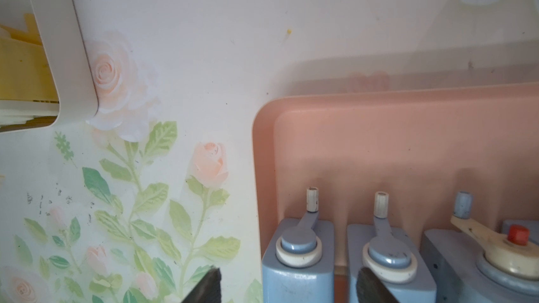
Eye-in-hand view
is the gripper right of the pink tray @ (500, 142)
no
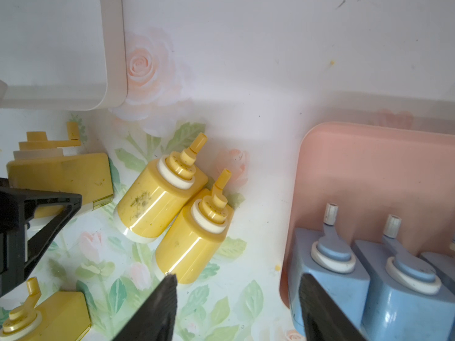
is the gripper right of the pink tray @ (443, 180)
no
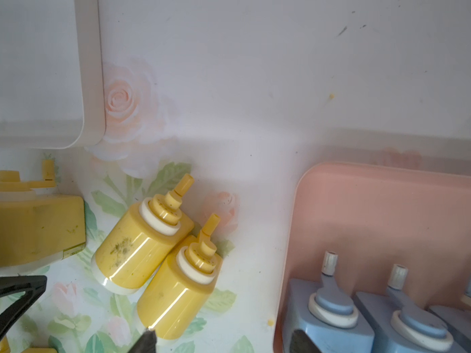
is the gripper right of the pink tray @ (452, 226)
no
